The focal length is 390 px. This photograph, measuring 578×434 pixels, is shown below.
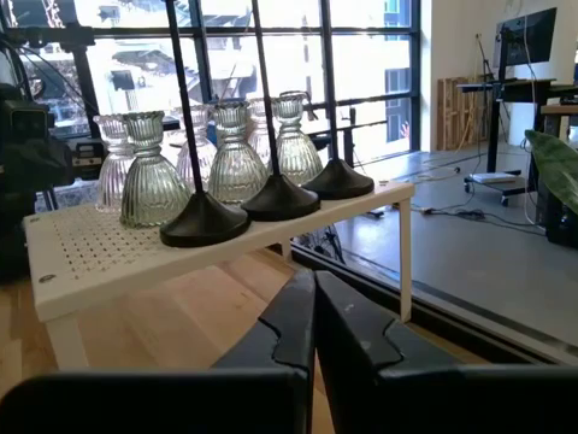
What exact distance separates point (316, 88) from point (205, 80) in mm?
1270

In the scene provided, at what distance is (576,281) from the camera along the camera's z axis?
2034mm

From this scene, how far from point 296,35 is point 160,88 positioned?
162.6cm

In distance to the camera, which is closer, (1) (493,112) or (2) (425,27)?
(1) (493,112)

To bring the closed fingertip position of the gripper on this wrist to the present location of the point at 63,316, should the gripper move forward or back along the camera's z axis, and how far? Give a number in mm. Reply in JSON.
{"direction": "forward", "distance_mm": 107}

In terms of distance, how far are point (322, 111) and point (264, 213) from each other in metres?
4.316

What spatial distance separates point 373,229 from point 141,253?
9.299 ft

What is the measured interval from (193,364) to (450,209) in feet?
10.487

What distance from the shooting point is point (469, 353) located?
0.367 m

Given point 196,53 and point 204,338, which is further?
point 196,53

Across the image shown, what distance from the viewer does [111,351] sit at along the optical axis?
415 mm

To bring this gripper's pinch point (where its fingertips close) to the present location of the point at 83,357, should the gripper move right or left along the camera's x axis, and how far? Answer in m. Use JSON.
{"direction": "left", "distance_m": 0.132}

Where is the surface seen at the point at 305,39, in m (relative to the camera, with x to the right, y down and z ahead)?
(0.171, -1.888, 4.146)

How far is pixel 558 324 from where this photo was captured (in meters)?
1.705

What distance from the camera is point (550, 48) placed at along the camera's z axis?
282.9cm

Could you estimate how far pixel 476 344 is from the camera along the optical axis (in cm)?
36.7

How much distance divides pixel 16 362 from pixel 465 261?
2.383m

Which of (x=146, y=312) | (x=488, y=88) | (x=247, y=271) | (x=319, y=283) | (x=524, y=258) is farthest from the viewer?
(x=488, y=88)

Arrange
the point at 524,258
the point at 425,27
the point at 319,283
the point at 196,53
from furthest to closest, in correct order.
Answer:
the point at 425,27, the point at 196,53, the point at 524,258, the point at 319,283

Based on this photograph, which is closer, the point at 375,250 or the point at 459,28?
the point at 375,250

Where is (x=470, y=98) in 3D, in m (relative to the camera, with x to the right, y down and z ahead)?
(2.509, -1.644, 5.437)

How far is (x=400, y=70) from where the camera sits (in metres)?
4.985

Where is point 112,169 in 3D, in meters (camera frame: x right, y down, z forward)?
(-0.174, -0.047, 0.381)

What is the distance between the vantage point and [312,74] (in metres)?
4.288

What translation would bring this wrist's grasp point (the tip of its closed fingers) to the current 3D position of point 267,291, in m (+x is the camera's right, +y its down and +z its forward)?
(-0.036, 0.079, 0.404)

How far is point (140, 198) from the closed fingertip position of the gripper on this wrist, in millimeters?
257

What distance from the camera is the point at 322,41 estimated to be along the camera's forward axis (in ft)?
13.845
